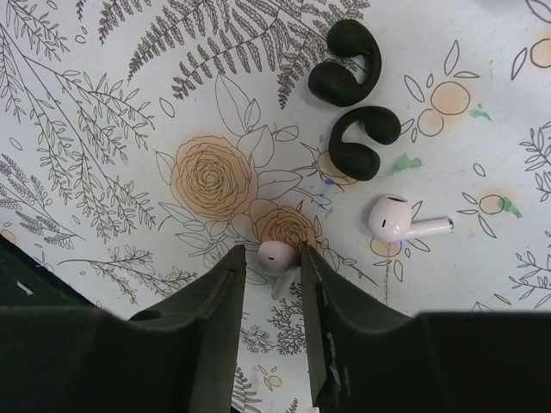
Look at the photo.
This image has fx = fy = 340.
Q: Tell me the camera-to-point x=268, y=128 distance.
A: about 13.6 cm
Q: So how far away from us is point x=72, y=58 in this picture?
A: about 14.6 cm
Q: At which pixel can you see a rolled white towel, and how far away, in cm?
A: I'd need a view that shows the rolled white towel, and this one doesn't.
